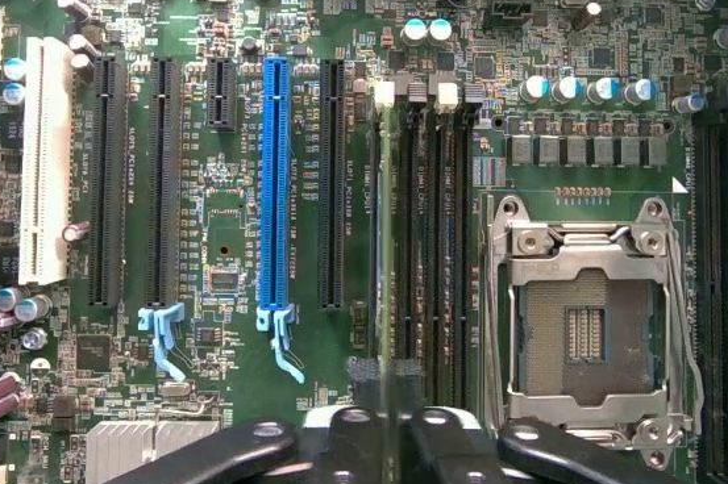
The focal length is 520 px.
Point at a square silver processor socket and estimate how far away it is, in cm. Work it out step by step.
Pixel: (589, 314)
Edge pixels: (483, 327), (687, 331)
Size in pixels = sqrt((687 - 483)^2 + (331 - 327)^2) = 204 px
Physical size: about 7.8 cm
Depth = focal length * physical size / size in pixels = 520 * 7.8 / 204 = 19.9 cm
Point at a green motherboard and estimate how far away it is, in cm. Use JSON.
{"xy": [223, 216], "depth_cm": 19.4}
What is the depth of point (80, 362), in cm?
18.9
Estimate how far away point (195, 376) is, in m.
0.191
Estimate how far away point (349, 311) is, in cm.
19.4
